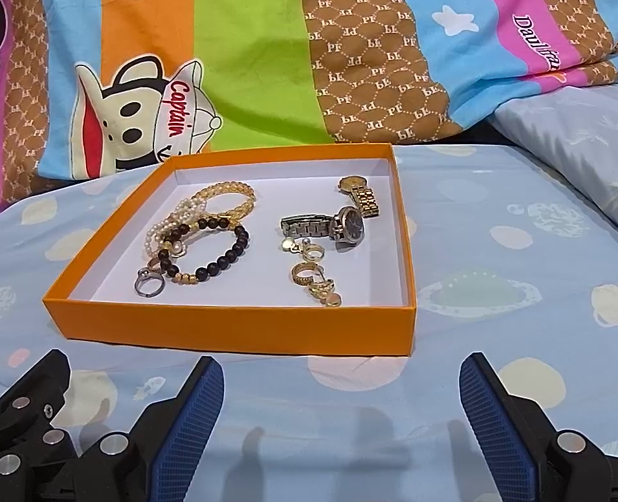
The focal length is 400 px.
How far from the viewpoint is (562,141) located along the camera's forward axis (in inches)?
11.94

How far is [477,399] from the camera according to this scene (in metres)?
0.094

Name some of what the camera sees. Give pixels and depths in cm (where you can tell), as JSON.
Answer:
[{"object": "orange box", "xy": [235, 328], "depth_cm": 18.1}, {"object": "gold watch", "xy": [362, 196]}, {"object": "silver watch", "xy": [332, 225], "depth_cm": 26.8}, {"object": "silver ring", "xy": [151, 284]}]

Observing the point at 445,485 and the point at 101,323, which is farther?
the point at 101,323

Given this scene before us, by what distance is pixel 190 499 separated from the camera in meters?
0.131

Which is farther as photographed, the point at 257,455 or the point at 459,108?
the point at 459,108

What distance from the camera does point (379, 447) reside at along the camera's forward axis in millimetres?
144

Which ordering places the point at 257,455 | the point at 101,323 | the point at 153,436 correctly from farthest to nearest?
the point at 101,323
the point at 257,455
the point at 153,436

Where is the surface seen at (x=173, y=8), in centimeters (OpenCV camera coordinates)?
(-18.8, -32.3, 44.4)

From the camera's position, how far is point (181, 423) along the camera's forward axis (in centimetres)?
8.3

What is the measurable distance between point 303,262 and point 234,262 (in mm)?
48

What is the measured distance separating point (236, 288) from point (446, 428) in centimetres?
14.4

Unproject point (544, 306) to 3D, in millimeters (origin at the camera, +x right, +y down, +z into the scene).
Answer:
(129, 30, 192)

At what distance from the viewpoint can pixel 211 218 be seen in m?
0.290

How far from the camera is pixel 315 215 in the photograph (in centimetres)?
27.8

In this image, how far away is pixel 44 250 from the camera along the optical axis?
30.3 centimetres

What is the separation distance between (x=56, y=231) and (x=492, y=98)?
1.579 feet

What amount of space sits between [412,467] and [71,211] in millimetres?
379
